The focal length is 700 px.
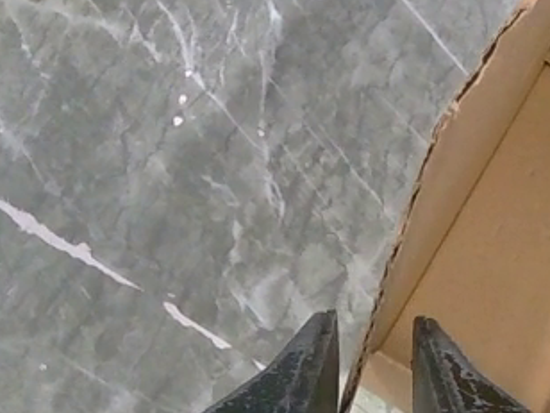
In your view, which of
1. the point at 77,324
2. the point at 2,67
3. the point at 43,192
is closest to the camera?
the point at 77,324

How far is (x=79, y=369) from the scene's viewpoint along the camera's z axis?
0.269 m

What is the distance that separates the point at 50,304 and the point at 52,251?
0.071ft

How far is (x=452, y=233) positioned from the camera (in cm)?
29.1

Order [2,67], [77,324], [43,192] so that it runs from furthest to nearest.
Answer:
[2,67], [43,192], [77,324]

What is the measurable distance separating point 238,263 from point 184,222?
0.028 meters

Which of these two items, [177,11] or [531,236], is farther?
[177,11]

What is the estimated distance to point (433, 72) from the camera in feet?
1.061

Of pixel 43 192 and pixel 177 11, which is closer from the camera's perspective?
pixel 43 192

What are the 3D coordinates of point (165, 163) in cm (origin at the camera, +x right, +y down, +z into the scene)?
(-4.4, -1.7, 30.2)

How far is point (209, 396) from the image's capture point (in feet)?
0.869

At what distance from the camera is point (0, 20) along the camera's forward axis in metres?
0.327

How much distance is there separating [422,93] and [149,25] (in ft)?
0.414

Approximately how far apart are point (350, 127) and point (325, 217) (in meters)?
0.044

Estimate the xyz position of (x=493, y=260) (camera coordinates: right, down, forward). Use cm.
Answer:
(9.3, 2.3, 28.7)

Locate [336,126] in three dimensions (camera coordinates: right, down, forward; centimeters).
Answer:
(2.8, -3.5, 31.1)

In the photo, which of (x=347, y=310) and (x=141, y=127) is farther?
(x=141, y=127)

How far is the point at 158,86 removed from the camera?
12.45 inches

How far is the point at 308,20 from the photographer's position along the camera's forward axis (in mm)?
332

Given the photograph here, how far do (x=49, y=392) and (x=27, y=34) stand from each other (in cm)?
15.5

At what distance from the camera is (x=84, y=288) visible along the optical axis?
28.1cm

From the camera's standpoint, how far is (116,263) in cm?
28.5

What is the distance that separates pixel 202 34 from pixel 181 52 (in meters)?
0.013
